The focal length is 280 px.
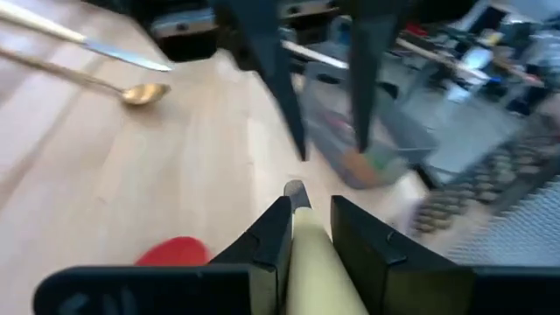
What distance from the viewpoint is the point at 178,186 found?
10.43 inches

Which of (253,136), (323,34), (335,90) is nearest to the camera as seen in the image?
(323,34)

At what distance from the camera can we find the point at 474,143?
331.2 cm

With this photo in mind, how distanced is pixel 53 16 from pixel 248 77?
28.3 cm

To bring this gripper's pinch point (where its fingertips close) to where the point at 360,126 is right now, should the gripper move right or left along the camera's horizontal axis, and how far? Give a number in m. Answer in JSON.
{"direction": "right", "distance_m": 0.023}

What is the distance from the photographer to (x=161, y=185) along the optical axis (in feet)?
0.85

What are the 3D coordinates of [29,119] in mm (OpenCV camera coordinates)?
(-228, -36, 252)

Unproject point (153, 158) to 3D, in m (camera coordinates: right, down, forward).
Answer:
(-0.127, 0.000, 0.277)

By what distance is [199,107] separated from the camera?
0.37m

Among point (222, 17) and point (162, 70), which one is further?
point (162, 70)

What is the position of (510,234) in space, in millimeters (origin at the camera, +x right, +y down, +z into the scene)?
(180, 59, 222)

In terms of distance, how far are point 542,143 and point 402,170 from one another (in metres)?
0.18

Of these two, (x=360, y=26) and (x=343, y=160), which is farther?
(x=343, y=160)

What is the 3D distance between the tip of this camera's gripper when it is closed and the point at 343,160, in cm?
27.8

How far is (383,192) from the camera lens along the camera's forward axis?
1.305 feet

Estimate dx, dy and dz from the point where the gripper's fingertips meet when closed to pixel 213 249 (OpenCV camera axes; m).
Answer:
(-0.068, 0.056, 0.124)

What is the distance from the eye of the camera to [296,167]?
0.36 m

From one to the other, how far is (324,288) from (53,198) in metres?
0.23

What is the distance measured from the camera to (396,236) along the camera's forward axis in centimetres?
7.1

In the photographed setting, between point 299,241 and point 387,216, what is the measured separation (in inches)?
12.03

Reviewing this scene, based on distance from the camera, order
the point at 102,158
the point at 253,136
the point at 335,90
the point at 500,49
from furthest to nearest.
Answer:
the point at 500,49 → the point at 335,90 → the point at 253,136 → the point at 102,158

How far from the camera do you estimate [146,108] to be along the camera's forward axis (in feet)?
1.07

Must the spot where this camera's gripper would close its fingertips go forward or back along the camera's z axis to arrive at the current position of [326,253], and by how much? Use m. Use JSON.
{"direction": "back", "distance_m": 0.027}

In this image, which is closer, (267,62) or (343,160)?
(267,62)

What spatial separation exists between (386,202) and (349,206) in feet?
1.03

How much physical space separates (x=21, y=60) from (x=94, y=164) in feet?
0.55

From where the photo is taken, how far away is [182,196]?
0.26 m
